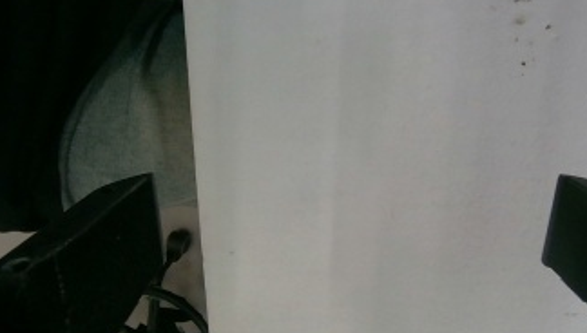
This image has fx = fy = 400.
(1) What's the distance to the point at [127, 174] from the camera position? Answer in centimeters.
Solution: Maybe 33.6 centimeters.
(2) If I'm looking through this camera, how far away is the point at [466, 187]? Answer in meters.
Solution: Roughly 0.219 meters from the viewpoint.
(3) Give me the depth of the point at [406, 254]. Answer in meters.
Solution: Close to 0.232 meters.
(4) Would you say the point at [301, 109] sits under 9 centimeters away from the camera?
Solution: no
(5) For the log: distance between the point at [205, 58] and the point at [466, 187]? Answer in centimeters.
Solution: 16.8 centimeters or so.
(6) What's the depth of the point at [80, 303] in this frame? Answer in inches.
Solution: The camera is 2.7 inches from the point at [80, 303].
